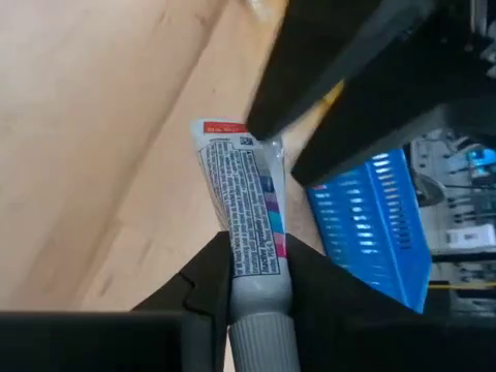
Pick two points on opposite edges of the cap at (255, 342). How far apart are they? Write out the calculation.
True span ≈ 1.5 cm
Edges: (230, 342), (296, 342)
Span in pixels = 296 − 230 = 66 px
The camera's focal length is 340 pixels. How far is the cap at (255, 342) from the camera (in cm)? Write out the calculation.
Depth = focal length × true span ÷ span in pixels = 340 × 1.5 ÷ 66 = 7.7 cm
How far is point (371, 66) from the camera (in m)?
0.129
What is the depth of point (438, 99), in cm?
11.5
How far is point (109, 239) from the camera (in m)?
0.139
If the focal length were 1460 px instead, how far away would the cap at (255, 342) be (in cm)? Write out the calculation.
Depth = focal length × true span ÷ span in pixels = 1460 × 1.5 ÷ 66 = 33.2 cm
